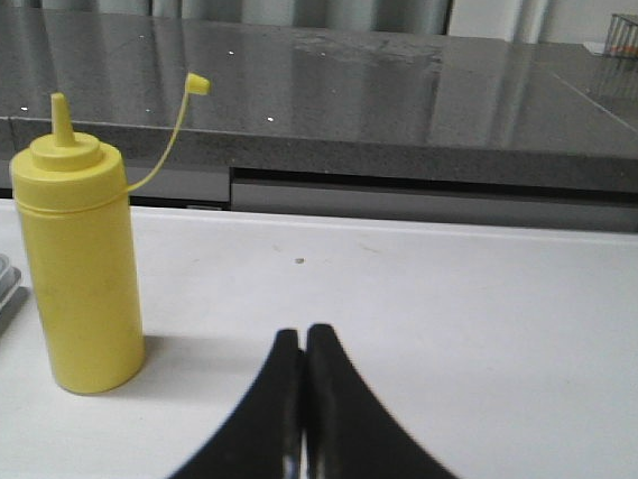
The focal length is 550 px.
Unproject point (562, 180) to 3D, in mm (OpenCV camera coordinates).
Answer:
(250, -61, 577)

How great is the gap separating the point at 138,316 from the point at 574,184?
450 mm

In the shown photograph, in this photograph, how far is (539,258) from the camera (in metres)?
0.568

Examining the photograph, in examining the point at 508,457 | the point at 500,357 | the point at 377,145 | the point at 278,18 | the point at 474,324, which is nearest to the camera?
the point at 508,457

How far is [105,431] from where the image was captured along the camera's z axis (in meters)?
0.356

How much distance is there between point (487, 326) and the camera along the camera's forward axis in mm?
471

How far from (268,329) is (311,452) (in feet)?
1.174

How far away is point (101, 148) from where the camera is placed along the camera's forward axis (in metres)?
0.333

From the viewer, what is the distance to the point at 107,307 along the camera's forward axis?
345 mm

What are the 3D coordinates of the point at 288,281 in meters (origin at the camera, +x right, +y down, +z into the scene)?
(-0.028, 0.038, 0.508)

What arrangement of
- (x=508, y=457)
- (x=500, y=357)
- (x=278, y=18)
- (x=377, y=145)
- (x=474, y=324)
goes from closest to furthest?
1. (x=508, y=457)
2. (x=500, y=357)
3. (x=474, y=324)
4. (x=377, y=145)
5. (x=278, y=18)

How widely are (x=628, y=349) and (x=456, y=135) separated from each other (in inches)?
10.23

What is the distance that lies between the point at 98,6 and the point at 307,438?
1191 mm

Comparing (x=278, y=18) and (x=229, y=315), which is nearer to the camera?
(x=229, y=315)

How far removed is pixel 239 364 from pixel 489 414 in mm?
180

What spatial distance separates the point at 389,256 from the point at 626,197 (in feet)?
0.929

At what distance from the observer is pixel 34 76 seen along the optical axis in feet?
2.244

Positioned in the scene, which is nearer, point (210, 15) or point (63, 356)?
point (63, 356)

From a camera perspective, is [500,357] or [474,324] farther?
[474,324]

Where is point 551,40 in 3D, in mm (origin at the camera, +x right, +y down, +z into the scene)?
(441, -378, 1058)

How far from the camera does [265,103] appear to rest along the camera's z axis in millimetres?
647

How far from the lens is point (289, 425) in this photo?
0.258 ft

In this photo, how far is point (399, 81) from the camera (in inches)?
30.19
